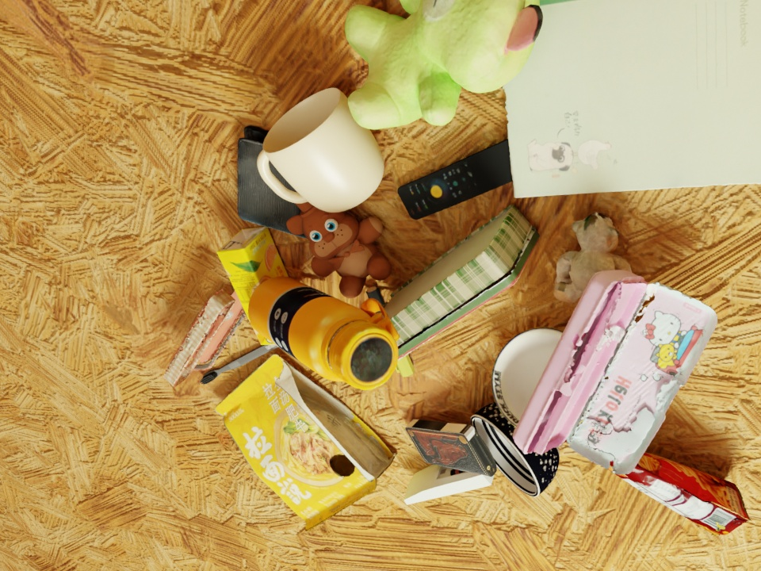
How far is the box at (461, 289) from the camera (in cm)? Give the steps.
Opposite edges: (394, 328), (534, 228)
Actual size across the view ≈ 18.1 cm
Apparent size = √((534 - 394)² + (328 - 228)²) = 172 px
Focal length ≈ 730 px
Depth = focal length × actual size / apparent size = 730 × 18.1 / 172 = 76.8 cm
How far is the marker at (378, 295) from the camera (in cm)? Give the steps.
Opposite edges: (371, 283), (409, 377)
Actual size across the view ≈ 12.2 cm
Apparent size = √((409 - 371)² + (377 - 283)²) = 101 px
Depth = focal length × actual size / apparent size = 730 × 12.2 / 101 = 88.2 cm
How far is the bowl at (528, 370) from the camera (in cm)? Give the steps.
Opposite edges: (557, 329), (510, 423)
Actual size across the view ≈ 11.7 cm
Apparent size = √((557 - 510)² + (423 - 329)²) = 105 px
Depth = focal length × actual size / apparent size = 730 × 11.7 / 105 = 81.3 cm
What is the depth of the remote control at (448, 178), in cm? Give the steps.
Opposite edges: (403, 204), (509, 159)
Actual size across the view ≈ 11.8 cm
Apparent size = √((509 - 403)² + (204 - 159)²) = 115 px
Depth = focal length × actual size / apparent size = 730 × 11.8 / 115 = 74.9 cm
